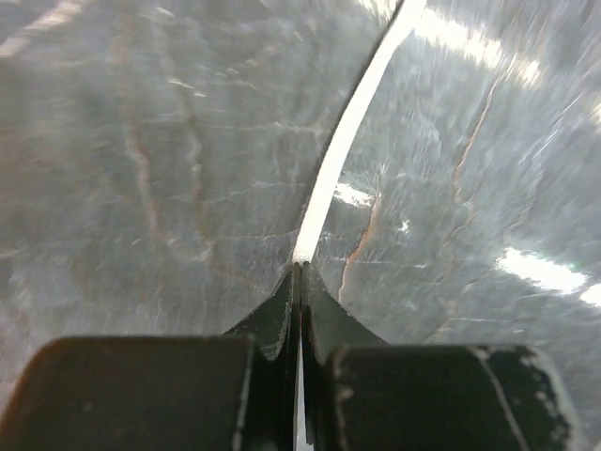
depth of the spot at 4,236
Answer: Approx. 0.149 metres.
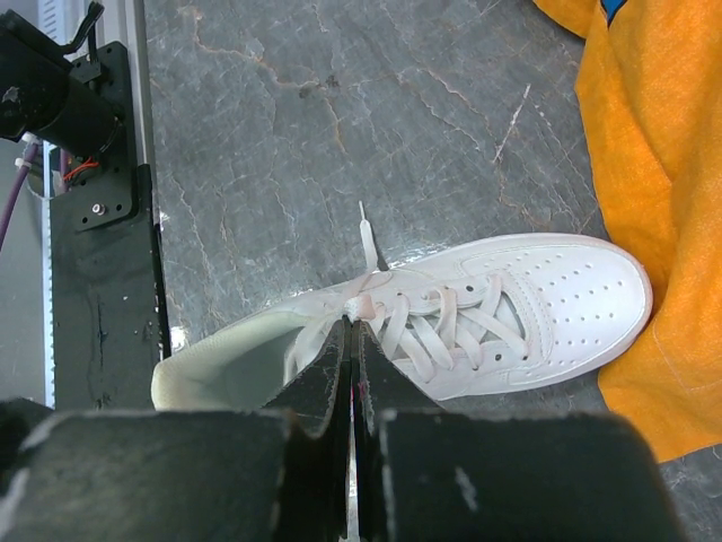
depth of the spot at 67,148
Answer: Approx. 0.402 metres.
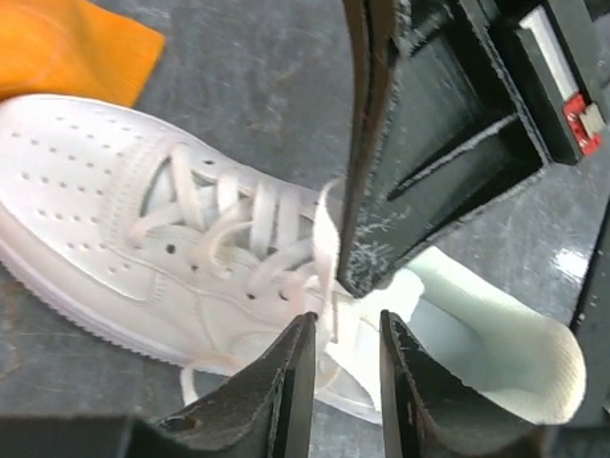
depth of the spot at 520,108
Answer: Approx. 0.159 metres.
